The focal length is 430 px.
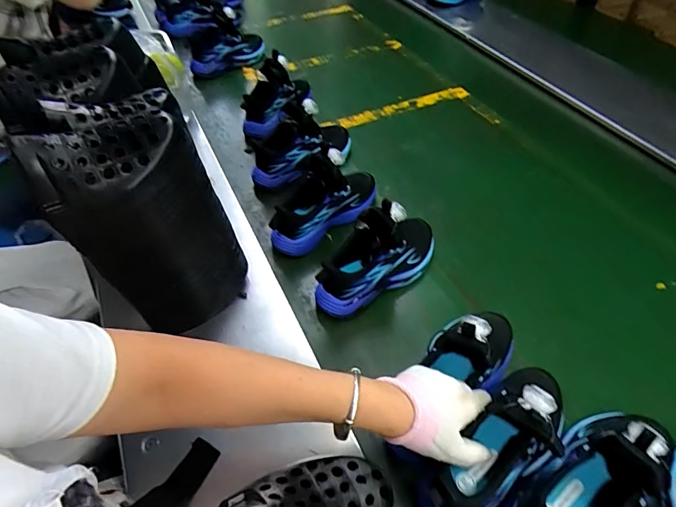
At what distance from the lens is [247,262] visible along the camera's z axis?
0.627 metres

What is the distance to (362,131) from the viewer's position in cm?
90.7

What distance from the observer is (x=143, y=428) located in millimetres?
342

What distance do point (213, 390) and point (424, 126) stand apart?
2.481ft

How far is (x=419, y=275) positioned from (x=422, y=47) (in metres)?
0.934

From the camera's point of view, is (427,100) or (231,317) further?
(427,100)

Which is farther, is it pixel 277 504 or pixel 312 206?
pixel 312 206

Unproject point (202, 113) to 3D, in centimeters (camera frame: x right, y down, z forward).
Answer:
(-28.9, -30.0, 91.8)

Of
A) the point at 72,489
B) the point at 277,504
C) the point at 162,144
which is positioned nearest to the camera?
the point at 72,489

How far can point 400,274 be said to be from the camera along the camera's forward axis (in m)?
0.630

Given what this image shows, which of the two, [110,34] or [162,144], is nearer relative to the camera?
[162,144]

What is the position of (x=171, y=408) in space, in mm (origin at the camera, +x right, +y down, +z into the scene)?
(-130, 122, 337)

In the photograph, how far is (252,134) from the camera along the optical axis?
851 mm

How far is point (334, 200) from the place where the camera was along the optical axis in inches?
26.03

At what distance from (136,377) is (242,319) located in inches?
10.54

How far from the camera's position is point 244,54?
40.99 inches

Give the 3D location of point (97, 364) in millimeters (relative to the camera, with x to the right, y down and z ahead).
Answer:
(-155, 72, 277)

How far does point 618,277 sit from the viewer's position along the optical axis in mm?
808

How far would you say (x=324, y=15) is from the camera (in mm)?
1301

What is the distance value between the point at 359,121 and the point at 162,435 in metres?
0.716

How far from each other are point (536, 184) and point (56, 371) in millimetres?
826

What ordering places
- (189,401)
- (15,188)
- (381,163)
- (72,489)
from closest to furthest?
(72,489) < (189,401) < (381,163) < (15,188)

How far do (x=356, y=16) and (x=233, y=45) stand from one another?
46.7 cm
